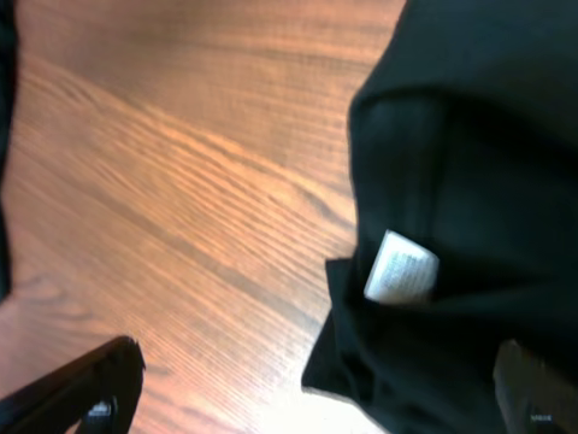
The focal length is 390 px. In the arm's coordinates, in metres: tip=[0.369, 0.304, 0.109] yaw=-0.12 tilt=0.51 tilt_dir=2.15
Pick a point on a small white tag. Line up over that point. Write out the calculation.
Small white tag: at (402, 275)
Spot straight below the gripper: (392, 275)
Error right in the picture ≈ 0.005 m
Error up in the picture ≈ 0.000 m
Picture right, in the arm's axes = (cos(yaw), sin(yaw)) = (cos(-0.12), sin(-0.12)) = (0.993, -0.120)
Picture up, in the arm's axes = (-sin(yaw), cos(yaw)) = (0.120, 0.993)
Move = error right * picture right + error up * picture up = 0.005 * (0.993, -0.120) + 0.000 * (0.120, 0.993) = (0.005, -0.001) m
Target = tip + move = (0.369, 0.304) + (0.005, -0.001) = (0.374, 0.303) m
Distance to move = sqrt(0.005^2 + (-0.001)^2) = 0.005 m
Lined up to begin with (within 0.02 m)? 0.005 < 0.02, so yes
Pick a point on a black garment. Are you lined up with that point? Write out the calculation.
Black garment: at (529, 113)
Spot straight below the gripper: (392, 275)
Error right in the picture ≈ 0.062 m
Error up in the picture ≈ 0.078 m
Picture right, in the arm's axes = (cos(yaw), sin(yaw)) = (cos(-0.12), sin(-0.12)) = (0.993, -0.120)
Picture up, in the arm's axes = (-sin(yaw), cos(yaw)) = (0.120, 0.993)
Move = error right * picture right + error up * picture up = 0.062 * (0.993, -0.120) + 0.078 * (0.120, 0.993) = (0.071, 0.070) m
Target = tip + move = (0.369, 0.304) + (0.071, 0.070) = (0.440, 0.374) m
Distance to move = sqrt(0.071^2 + 0.070^2) = 0.100 m
Lined up (within 0.02 m)? 0.100 >= 0.02, so no
